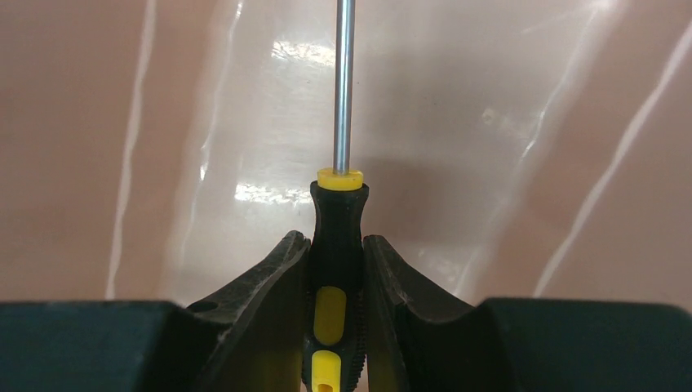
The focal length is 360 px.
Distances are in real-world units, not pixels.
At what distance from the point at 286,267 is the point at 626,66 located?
160mm

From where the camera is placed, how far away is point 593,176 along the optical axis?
161 millimetres

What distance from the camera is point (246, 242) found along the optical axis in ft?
0.632

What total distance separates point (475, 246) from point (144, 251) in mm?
167

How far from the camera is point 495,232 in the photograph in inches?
7.08

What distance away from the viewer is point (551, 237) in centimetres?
17.5

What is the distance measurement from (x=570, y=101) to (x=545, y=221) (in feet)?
0.187

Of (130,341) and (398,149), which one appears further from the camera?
(398,149)

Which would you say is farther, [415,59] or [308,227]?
[308,227]

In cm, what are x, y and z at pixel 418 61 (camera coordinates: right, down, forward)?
(3.4, -6.0, 15.8)

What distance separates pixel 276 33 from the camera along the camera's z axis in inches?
6.26

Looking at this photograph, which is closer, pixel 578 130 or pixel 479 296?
pixel 578 130

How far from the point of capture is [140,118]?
14.1 centimetres

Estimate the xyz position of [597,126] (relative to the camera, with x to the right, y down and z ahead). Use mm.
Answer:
(111, -30, 153)

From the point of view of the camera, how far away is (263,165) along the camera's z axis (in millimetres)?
179

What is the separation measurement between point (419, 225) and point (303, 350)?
3.52 inches

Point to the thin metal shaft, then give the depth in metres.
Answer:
(343,81), 0.117 metres

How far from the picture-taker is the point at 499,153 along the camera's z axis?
0.553 feet
